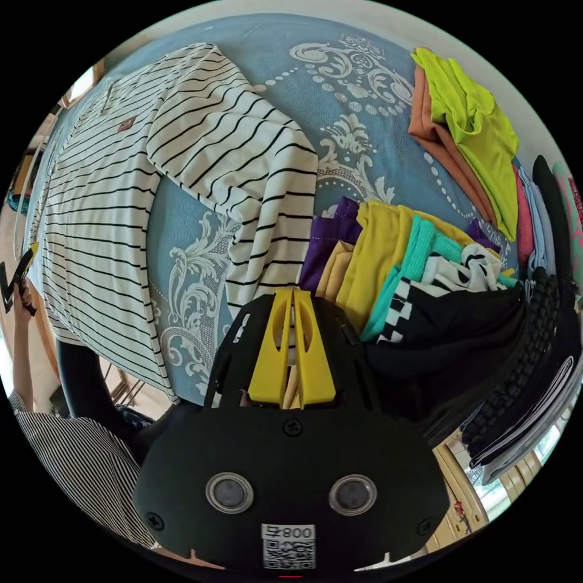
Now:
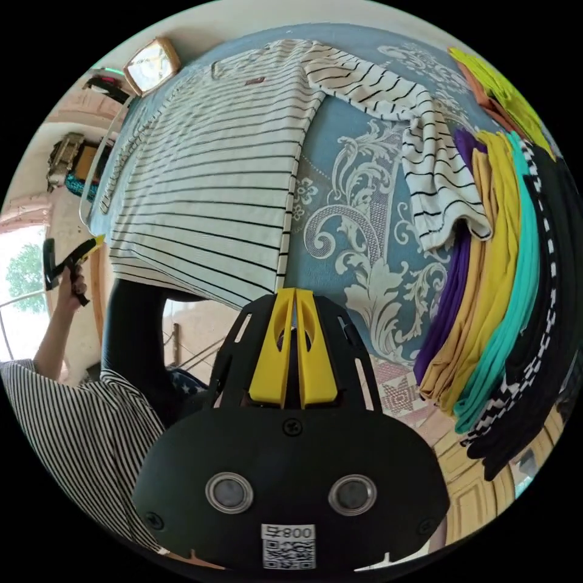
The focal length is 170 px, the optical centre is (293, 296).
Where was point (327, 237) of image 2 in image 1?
[175, 351]
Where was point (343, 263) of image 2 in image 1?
[190, 369]
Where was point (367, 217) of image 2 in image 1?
[199, 338]
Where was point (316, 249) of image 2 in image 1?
[170, 359]
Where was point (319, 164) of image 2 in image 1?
[160, 280]
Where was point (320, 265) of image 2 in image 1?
[177, 369]
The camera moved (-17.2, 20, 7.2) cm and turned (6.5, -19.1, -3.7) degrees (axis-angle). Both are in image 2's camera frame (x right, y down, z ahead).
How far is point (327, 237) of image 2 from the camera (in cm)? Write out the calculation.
Match in image 1: (175, 351)
Lens distortion: too large to triangulate
Depth by eye ≈ 22.5 cm
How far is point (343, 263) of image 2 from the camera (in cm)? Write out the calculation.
Match in image 1: (190, 369)
Lens distortion: too large to triangulate
Depth by eye ≈ 22.3 cm
